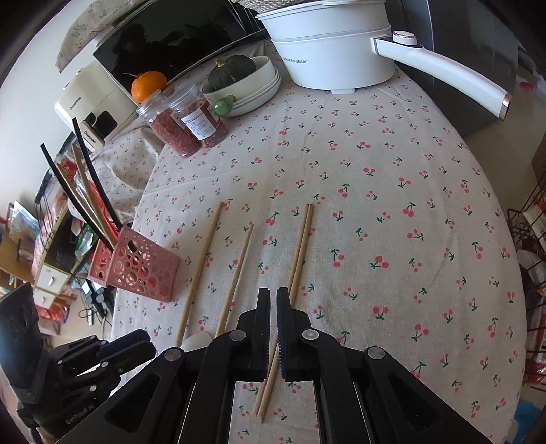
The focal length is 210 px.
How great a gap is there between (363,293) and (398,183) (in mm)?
126

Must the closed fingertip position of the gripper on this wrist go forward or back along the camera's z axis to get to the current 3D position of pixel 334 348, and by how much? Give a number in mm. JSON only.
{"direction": "back", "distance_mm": 59}

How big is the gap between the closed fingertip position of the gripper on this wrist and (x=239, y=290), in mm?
96

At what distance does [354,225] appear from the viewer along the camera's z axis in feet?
0.650

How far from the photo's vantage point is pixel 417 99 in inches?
8.85

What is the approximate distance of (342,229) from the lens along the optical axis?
0.201 meters

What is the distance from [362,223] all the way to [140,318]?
0.327 m

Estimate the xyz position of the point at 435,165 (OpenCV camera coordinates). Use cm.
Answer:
(19.0, -8.9, 18.3)

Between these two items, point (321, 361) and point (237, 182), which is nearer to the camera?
point (321, 361)

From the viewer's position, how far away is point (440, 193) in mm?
170

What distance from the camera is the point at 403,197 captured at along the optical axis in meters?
0.187

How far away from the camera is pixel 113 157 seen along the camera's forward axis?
466mm

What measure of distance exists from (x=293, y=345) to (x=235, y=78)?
0.409 metres

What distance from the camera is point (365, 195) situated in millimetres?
206

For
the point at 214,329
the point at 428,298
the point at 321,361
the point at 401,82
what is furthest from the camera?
the point at 401,82

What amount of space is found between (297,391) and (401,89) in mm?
455

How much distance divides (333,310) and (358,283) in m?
0.032

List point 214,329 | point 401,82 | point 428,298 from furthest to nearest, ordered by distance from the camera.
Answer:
point 401,82 > point 214,329 > point 428,298

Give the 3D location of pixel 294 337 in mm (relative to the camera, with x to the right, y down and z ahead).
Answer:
(8, 40, 80)

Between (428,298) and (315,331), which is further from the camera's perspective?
(428,298)

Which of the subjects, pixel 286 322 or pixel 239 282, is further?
pixel 239 282

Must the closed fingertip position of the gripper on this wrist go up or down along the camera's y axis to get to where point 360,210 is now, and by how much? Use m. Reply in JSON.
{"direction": "up", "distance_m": 0.067}

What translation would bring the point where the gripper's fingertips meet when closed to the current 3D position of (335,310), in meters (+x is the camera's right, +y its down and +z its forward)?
(0.053, 0.025, 0.044)

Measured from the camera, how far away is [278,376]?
0.538 ft

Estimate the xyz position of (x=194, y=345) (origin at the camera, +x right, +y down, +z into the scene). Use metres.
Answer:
(-0.092, 0.120, 0.207)

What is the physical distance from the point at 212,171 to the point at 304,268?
0.223 meters

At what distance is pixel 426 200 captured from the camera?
0.175 m
